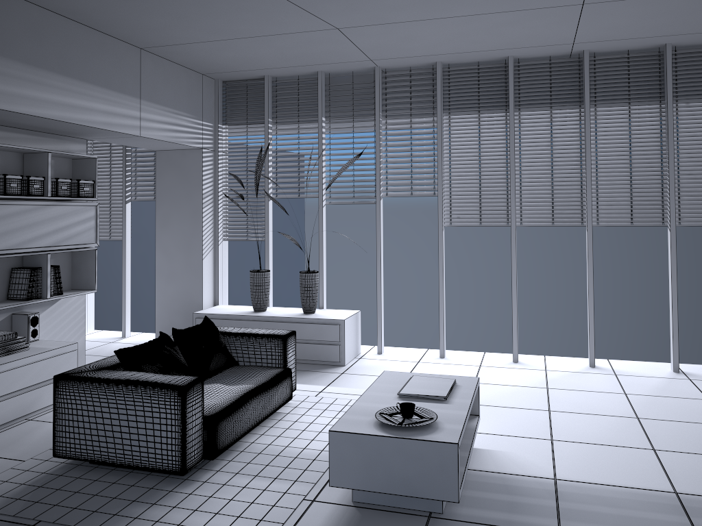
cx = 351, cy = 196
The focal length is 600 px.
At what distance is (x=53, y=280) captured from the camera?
511cm

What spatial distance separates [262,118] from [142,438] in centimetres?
426

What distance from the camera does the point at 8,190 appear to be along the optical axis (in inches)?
182

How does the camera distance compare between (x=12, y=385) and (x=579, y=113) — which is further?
(x=579, y=113)

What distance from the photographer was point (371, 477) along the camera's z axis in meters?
2.98

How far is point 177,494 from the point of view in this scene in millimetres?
3195

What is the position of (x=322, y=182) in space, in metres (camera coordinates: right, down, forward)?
(-0.31, -0.15, 6.60)

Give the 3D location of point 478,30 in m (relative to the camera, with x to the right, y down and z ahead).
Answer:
(1.10, -1.43, 5.21)

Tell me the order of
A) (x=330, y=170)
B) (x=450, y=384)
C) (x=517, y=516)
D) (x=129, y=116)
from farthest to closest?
1. (x=330, y=170)
2. (x=129, y=116)
3. (x=450, y=384)
4. (x=517, y=516)

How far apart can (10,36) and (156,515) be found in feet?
10.9

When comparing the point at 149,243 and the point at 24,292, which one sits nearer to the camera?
the point at 24,292

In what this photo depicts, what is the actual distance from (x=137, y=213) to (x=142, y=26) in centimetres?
902

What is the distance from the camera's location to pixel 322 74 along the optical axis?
665 centimetres

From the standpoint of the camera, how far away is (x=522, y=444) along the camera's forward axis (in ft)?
12.7

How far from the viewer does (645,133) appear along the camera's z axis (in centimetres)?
579

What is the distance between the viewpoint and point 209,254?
6.84 metres

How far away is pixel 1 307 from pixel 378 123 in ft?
12.6

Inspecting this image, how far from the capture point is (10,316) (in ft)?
16.3

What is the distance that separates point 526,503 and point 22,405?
3501mm

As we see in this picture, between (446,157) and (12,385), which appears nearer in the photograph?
(12,385)

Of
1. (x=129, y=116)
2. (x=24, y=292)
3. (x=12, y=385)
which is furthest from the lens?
(x=129, y=116)

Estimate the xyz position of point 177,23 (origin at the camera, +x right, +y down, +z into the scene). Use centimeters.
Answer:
(-143, -142, 496)

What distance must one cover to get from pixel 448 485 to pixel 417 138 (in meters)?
4.09
